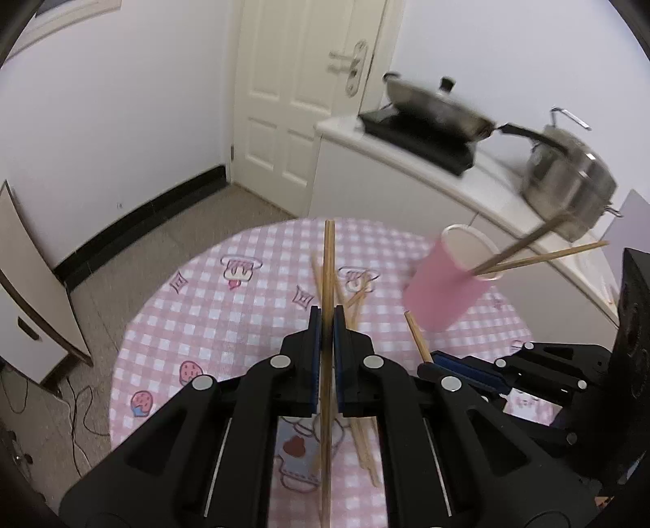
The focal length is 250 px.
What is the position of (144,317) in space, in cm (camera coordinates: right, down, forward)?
(-20.7, 7.6, 22.4)

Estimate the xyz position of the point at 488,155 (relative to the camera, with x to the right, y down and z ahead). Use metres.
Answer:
(0.599, -0.350, 0.742)

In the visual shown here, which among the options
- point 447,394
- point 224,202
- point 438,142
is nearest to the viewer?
point 447,394

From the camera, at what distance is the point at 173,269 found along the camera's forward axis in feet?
3.519

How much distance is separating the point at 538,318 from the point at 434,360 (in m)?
0.543

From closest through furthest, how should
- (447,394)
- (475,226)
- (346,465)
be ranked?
(447,394) → (346,465) → (475,226)

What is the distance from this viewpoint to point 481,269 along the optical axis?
19.3cm

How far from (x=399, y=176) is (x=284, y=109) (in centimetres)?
92.2

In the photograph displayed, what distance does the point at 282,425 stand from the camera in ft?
0.607

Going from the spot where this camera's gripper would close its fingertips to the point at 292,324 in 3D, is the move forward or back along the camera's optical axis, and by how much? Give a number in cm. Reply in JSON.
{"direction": "forward", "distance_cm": 13.2}

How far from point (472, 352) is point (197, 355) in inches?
12.73

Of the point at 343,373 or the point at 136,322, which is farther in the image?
the point at 136,322

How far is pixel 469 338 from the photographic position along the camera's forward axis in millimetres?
281

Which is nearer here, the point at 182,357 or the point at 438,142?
the point at 182,357

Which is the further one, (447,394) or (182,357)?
(182,357)

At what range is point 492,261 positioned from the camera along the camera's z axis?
0.171 m

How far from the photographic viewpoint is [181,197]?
1.428 metres

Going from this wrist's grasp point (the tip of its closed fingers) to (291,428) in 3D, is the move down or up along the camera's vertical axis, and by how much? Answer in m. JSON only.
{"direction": "down", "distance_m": 0.126}

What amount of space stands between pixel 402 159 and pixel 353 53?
67.2cm

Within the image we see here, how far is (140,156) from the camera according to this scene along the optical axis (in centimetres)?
102.8

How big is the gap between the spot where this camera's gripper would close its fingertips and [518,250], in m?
0.133

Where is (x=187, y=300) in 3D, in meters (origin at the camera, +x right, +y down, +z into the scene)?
(-0.161, 0.057, 0.254)

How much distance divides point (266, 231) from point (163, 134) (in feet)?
4.177

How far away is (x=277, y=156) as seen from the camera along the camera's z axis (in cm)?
132.5

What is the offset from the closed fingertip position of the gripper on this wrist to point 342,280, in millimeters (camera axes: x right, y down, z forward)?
(20, 3, 186)

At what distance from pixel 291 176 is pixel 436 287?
1.234m

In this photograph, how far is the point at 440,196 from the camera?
0.461 metres
